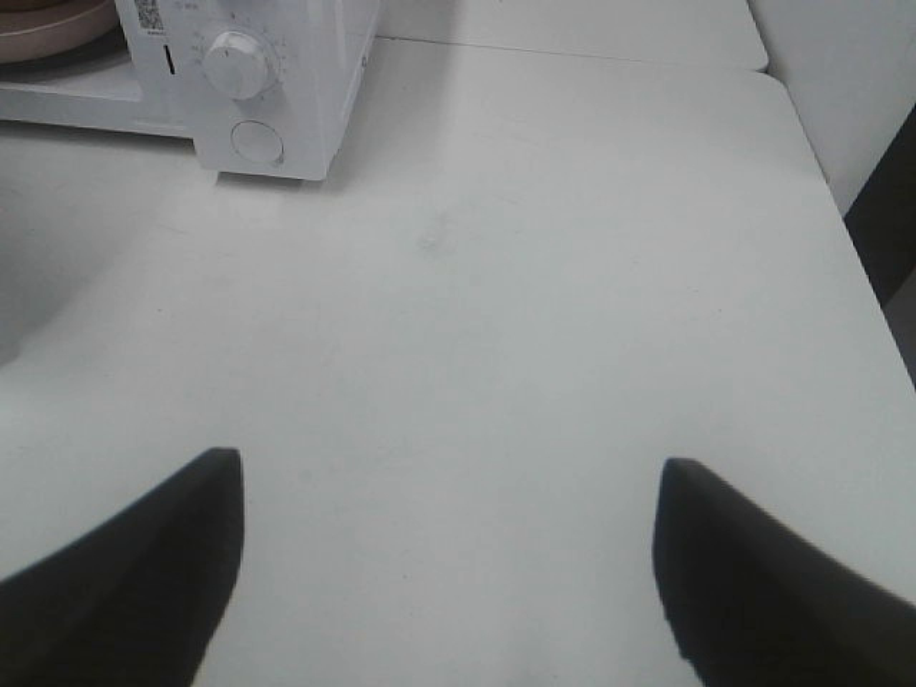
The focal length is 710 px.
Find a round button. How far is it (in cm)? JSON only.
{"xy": [255, 142], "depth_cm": 49.9}
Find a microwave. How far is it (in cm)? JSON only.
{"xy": [255, 79], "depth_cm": 44.5}
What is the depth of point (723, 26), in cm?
72.4
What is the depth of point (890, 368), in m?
0.451
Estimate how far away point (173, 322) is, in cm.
44.9
